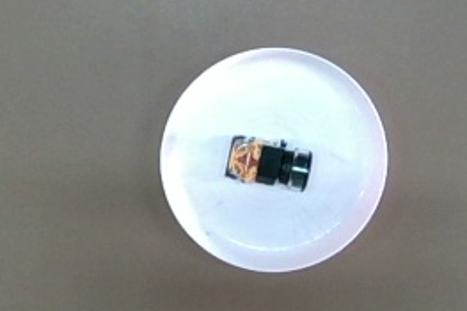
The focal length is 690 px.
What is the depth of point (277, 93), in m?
0.561
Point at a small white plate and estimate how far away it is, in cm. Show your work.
Position in the image: (269, 242)
Endpoints: (160, 160), (387, 160)
Size in the image = 387 − 160 = 227 px
Physical size ≈ 18.6 cm
Depth = focal length × physical size ÷ size in the image = 690 × 18.6 ÷ 227 = 56.5 cm
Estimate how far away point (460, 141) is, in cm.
57.0
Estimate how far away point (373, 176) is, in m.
0.566
